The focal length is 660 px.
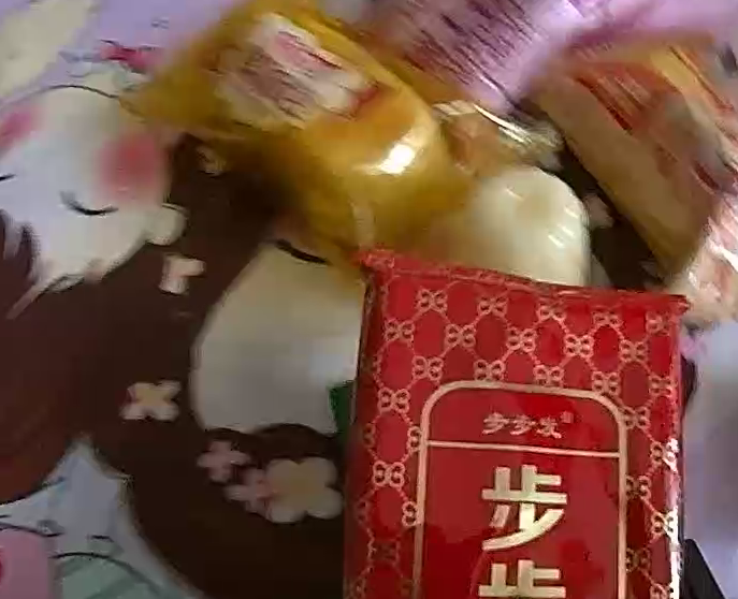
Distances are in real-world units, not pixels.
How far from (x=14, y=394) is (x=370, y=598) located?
4.80 inches

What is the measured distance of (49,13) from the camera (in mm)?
229

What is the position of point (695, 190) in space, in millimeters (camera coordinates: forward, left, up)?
(142, -76, 28)

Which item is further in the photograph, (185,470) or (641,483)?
(185,470)

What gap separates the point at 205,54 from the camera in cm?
16.3

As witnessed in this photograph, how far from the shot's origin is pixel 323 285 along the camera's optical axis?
170 millimetres

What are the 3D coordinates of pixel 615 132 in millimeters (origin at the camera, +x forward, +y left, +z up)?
(163, -63, 46)

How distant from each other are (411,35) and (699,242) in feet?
0.321

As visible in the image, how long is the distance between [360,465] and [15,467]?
108 millimetres

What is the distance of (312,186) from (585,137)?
0.079 metres

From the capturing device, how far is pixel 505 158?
157 mm

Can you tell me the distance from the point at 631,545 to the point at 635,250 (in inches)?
4.04

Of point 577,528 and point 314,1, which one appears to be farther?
point 314,1

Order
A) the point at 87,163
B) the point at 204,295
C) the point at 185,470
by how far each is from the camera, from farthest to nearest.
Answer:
the point at 87,163 > the point at 204,295 > the point at 185,470

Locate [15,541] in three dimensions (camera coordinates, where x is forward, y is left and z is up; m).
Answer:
(0.142, 0.093, -0.056)

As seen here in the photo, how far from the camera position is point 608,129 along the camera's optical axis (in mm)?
165

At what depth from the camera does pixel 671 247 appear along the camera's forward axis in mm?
148

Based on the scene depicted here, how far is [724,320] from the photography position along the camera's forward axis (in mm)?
142

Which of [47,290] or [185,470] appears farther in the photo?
[47,290]

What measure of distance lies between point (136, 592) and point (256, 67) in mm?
125

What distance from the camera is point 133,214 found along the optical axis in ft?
0.601

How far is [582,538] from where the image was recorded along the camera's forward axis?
0.087 m

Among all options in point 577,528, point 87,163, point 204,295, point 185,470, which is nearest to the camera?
point 577,528
